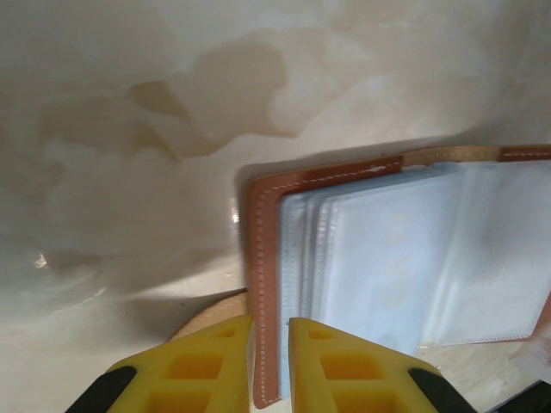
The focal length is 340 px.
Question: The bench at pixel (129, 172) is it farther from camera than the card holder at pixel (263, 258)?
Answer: No.

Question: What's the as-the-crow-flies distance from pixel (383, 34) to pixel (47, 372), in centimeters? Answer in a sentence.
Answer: Measured in 3D, the distance from pixel (383, 34) to pixel (47, 372) is 14.0 cm.

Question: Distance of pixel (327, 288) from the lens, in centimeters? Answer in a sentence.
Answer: In this image, the depth of pixel (327, 288) is roughly 11.4 cm.

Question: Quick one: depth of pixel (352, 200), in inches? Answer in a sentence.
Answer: Relative to the camera, pixel (352, 200) sits at a depth of 4.0 in.

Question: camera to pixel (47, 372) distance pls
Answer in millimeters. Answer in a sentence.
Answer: From the viewpoint of this photo, pixel (47, 372) is 99 mm away.

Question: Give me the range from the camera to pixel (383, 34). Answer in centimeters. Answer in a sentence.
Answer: From the viewpoint of this photo, pixel (383, 34) is 9.7 cm away.

